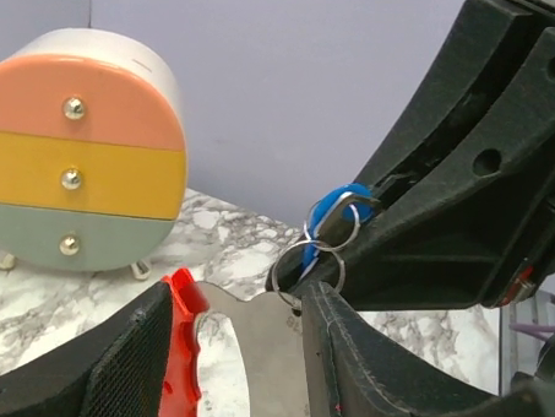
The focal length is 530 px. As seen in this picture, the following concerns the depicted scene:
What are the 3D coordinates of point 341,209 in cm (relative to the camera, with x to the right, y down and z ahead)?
(2.0, 0.0, 16.8)

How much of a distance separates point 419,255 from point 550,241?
0.158 feet

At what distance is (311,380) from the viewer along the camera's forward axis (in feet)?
0.41

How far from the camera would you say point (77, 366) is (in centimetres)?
8.3

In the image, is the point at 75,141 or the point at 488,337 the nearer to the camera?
the point at 75,141

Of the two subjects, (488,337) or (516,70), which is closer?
(516,70)

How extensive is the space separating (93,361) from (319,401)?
50mm

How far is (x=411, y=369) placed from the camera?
84 mm

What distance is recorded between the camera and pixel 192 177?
92.0 centimetres

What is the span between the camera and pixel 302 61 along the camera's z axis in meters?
0.78

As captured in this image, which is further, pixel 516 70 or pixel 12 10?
pixel 12 10

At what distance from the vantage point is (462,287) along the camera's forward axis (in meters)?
0.20

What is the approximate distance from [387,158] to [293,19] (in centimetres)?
63.1

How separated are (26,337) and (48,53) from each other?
10.79 inches

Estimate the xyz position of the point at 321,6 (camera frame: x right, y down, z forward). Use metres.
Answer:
(0.060, -0.277, 0.742)

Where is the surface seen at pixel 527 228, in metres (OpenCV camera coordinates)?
(0.086, 0.007, 0.184)

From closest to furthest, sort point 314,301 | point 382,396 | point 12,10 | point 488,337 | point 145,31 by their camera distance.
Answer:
point 382,396 → point 314,301 → point 488,337 → point 12,10 → point 145,31

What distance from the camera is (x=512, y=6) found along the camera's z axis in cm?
17.1

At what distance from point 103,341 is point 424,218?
0.363ft

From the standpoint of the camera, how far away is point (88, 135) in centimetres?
52.1

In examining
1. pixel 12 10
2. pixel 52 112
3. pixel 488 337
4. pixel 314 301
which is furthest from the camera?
pixel 12 10

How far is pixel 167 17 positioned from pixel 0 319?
521 mm

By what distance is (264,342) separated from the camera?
18.0cm
